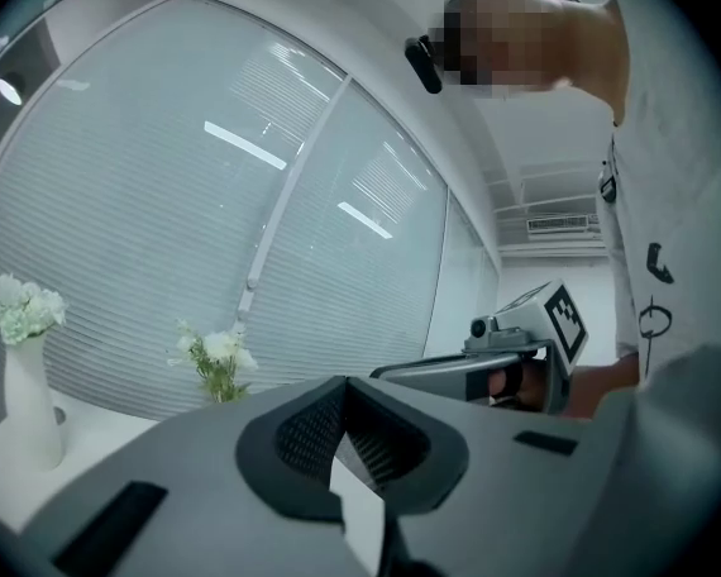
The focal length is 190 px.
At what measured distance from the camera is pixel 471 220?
1755mm

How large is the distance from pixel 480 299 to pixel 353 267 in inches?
72.95

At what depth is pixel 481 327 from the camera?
6.62 inches

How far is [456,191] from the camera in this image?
1516mm

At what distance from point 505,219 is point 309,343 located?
3.674 meters

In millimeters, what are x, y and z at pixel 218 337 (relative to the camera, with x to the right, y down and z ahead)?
(-259, 91, 289)

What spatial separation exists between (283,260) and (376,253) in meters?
0.433

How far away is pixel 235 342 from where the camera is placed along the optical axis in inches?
12.23

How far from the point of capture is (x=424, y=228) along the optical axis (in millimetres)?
1151

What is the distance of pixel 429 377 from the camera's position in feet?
0.384

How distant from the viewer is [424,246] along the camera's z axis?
45.15 inches

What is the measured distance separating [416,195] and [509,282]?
9.010 feet

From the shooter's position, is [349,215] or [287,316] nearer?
[287,316]

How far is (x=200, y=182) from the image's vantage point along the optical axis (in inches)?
15.71

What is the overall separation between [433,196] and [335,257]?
971 mm

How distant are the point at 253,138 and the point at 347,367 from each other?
94.0 centimetres

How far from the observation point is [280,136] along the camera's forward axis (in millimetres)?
549

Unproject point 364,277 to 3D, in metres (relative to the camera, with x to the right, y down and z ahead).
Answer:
(0.020, -0.047, 0.824)

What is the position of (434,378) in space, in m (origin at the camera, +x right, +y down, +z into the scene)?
(0.050, 0.060, 0.116)

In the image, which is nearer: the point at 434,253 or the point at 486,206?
the point at 434,253

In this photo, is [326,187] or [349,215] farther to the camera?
[349,215]

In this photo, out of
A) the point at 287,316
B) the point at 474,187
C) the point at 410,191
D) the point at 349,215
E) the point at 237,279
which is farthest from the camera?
the point at 474,187

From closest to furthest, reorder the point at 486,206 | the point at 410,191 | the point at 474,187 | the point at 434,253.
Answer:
the point at 410,191 < the point at 434,253 < the point at 474,187 < the point at 486,206
